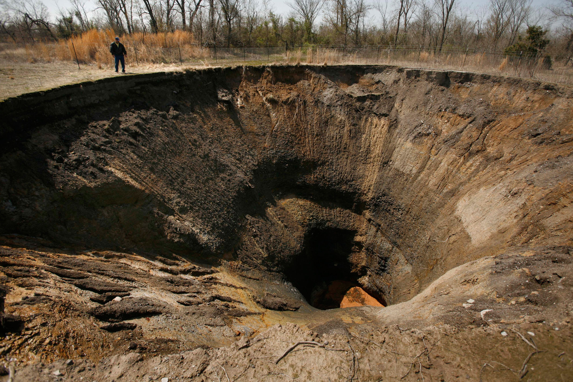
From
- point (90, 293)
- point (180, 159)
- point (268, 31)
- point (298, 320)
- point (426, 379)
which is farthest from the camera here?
point (268, 31)

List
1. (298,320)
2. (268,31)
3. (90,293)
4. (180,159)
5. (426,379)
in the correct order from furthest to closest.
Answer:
1. (268,31)
2. (180,159)
3. (298,320)
4. (90,293)
5. (426,379)

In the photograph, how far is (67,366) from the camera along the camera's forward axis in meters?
3.81

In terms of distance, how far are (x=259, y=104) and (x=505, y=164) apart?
956 cm

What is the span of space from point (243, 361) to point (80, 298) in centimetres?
305

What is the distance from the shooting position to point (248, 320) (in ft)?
21.1

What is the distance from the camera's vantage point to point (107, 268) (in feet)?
20.3

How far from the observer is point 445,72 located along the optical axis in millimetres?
12086

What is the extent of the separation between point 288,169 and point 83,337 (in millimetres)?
9671

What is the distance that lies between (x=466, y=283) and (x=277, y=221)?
718 cm

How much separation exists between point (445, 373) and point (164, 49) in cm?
1716

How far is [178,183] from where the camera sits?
9156 millimetres

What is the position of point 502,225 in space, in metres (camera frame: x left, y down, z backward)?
(-6.15, 0.98, -8.01)

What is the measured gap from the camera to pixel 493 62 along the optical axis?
14.0 metres

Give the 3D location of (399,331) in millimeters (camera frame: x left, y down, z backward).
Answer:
(-2130, 2650, -5309)

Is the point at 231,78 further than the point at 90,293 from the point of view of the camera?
Yes

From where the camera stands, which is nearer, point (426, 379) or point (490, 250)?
point (426, 379)

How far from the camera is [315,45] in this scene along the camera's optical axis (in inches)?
805

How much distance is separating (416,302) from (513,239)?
323 centimetres

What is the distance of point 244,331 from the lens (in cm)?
582

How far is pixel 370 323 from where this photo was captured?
6.38m

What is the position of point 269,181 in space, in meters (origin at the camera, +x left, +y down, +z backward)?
(0.77, -0.44, -12.48)

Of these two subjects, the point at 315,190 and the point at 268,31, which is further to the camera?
the point at 268,31
